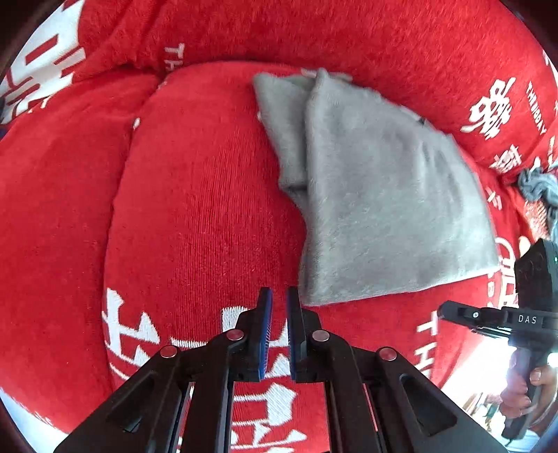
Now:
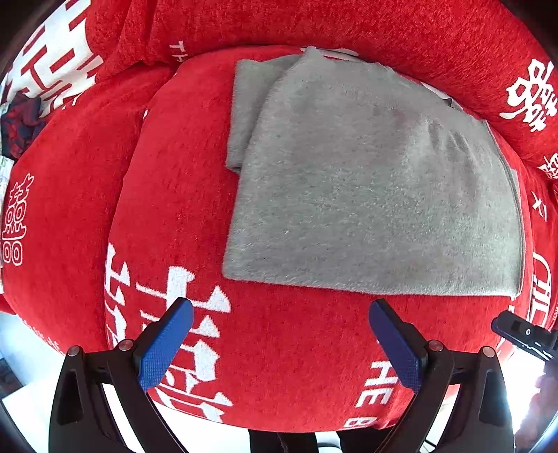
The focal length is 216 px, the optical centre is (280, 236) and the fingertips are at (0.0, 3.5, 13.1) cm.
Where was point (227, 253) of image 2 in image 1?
[314, 279]
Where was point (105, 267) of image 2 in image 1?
[106, 321]
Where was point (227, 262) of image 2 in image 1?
[315, 289]
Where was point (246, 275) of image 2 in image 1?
[330, 298]
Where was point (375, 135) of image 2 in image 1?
[393, 156]
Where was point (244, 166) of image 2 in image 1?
[313, 186]
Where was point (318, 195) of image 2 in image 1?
[370, 212]
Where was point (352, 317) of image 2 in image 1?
[401, 317]
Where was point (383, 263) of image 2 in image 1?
[418, 265]
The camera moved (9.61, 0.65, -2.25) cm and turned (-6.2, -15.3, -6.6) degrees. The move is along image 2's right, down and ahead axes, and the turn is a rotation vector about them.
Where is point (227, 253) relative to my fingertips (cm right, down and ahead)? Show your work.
Same point in image 1: (314, 279)
Lens distortion: small
Without the rotation = (314, 279) rotated by (6.2, 15.3, 6.6) degrees = (372, 265)
Shift in x = 372 - 227 = 145 px
Pixels from centre = 372 - 280 = 92 px
Depth = (focal length × move right - pixels from centre × move ahead) / shift = (216 × 9.61 - 92 × (-2.25)) / 145 = (2075.76 - (-207)) / 145 = 2282.76 / 145 = 15.7 cm
Right of the camera = (x - centre x) × depth / focal length = (227 - 280) × 15.7 / 216 = -3.9 cm
Down from the camera = (y - centre y) × depth / focal length = (253 - 236) × 15.7 / 216 = 1.2 cm
From the fingertips = (right, down, depth) - fingertips = (-3.9, 1.2, 15.7) - (0.0, 3.5, 13.1) = (-3.9, -2.3, 2.6) cm
Would the fingertips close on that exact spot? no
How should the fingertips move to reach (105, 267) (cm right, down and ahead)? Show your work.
Same point in image 1: (106, 321)
Lens distortion: too large to triangulate
Estimated depth ≈ 19.8 cm
Right of the camera ≈ -21.3 cm
Down from the camera ≈ 3.7 cm
From the fingertips = (right, down, depth) - fingertips = (-21.3, 3.7, 19.8) - (0.0, 3.5, 13.1) = (-21.3, 0.2, 6.7) cm
Would the fingertips close on that exact spot? no
